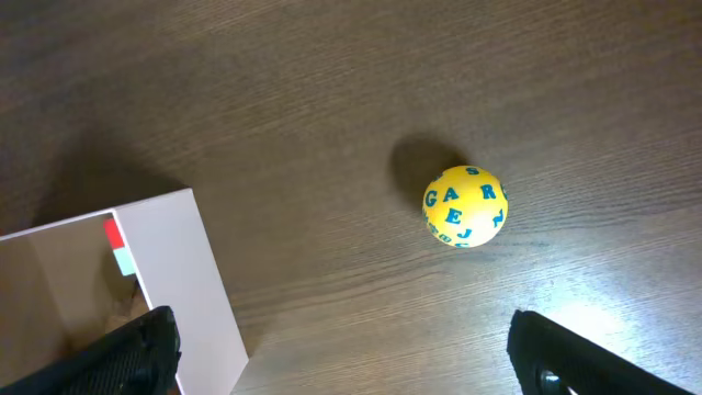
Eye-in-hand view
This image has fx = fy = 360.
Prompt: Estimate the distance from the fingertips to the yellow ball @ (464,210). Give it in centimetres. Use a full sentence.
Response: Distance from the claw tips to the yellow ball @ (464,210) is estimated at 18.9 cm.

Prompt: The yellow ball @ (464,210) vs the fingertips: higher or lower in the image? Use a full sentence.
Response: In the image, the yellow ball @ (464,210) appears higher than the fingertips.

